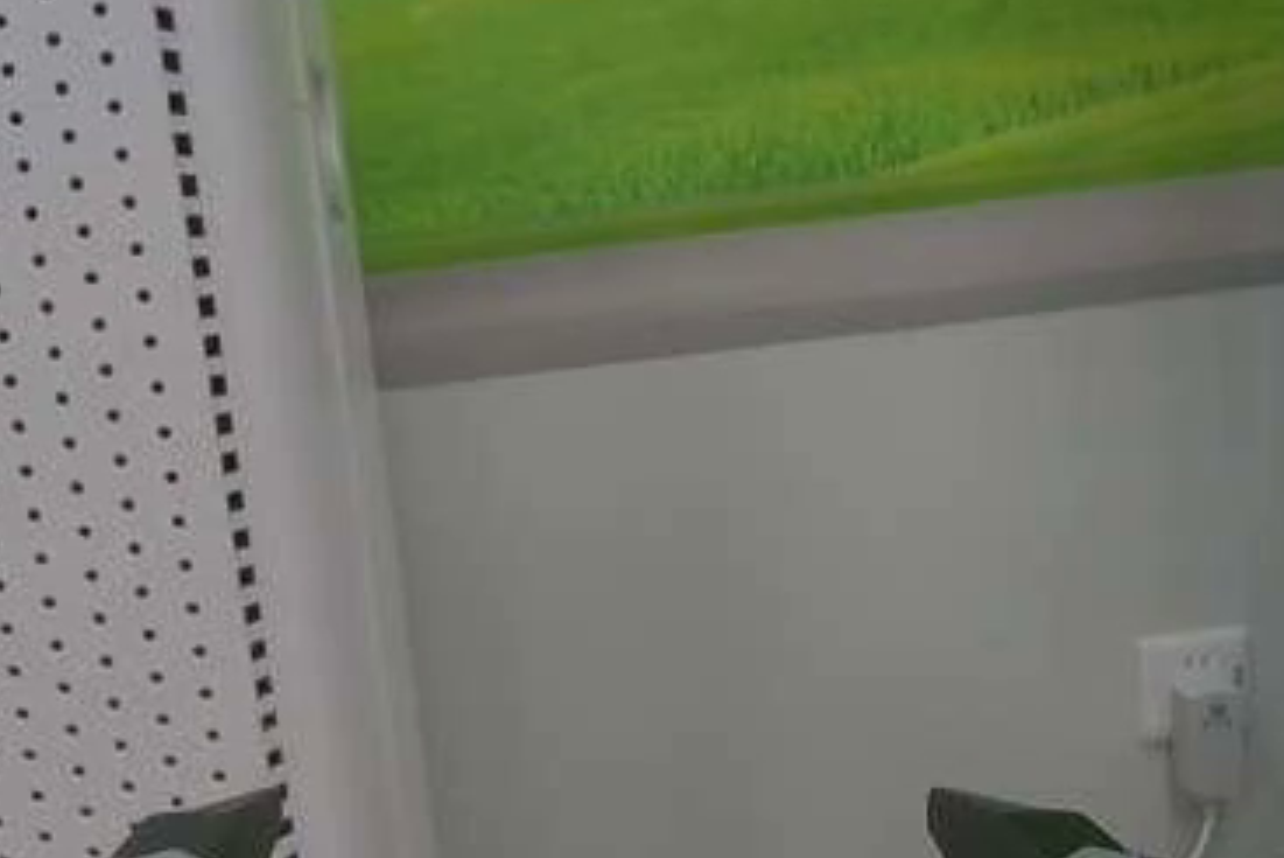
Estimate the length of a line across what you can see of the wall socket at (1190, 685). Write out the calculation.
Actual size ≈ 8.1 cm
Endpoints: (1142, 689), (1250, 681)
Size in the image = √((1250 - 1142)² + (689 - 681)²) = 108 px
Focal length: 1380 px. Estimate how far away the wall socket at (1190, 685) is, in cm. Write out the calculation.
Distance = focal length × actual size / size in the image = 1380 × 8.1 / 108 = 103.5 cm
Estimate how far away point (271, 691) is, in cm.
51.4
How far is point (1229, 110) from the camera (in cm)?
98.8
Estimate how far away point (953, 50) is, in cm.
98.1
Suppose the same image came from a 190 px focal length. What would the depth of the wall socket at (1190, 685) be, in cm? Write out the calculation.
Distance = focal length × actual size / size in the image = 190 × 8.1 / 108 = 14.2 cm
